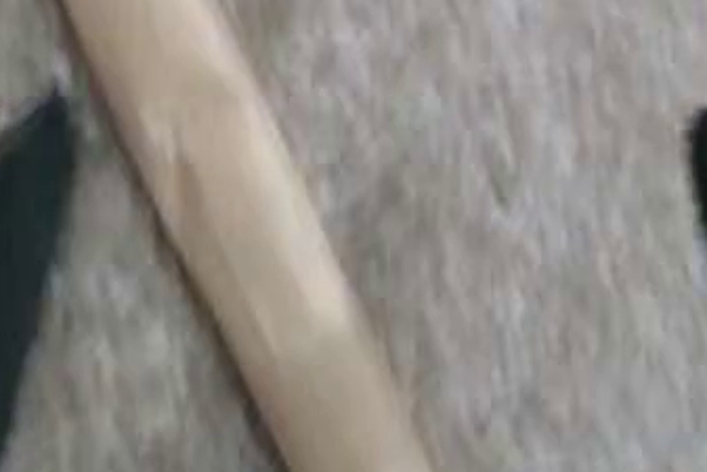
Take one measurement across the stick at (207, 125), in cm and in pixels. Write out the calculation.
Real span ≈ 1.8 cm
Opposite edges: (130, 162), (262, 100)
Apparent span = √((262 - 130)² + (162 - 100)²) = 146 px
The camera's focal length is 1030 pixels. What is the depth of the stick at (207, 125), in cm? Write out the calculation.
Depth = focal length × real span / apparent span = 1030 × 1.8 / 146 = 12.7 cm
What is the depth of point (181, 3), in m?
0.130
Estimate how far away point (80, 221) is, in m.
0.131
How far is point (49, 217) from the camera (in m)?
0.119
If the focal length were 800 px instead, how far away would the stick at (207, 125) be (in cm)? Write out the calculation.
Depth = focal length × real span / apparent span = 800 × 1.8 / 146 = 9.9 cm
